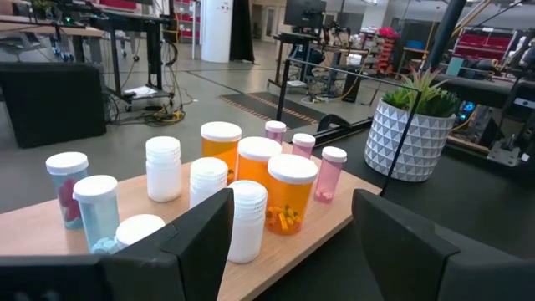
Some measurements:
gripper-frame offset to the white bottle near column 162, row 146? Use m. 0.112 meters left; 0.026 meters down; 0.146 meters forward
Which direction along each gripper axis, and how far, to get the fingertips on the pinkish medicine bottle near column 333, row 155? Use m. 0.067 meters right; 0.061 meters down; 0.216 meters forward
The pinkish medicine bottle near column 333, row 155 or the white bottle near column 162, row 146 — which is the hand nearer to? the white bottle
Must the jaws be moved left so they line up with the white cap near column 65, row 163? yes
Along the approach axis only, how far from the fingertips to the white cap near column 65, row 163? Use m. around 0.110 meters
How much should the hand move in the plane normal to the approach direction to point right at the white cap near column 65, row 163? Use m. 0.181 meters left; 0.029 meters down
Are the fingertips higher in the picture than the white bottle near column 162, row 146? no
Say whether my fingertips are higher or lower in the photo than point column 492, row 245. higher
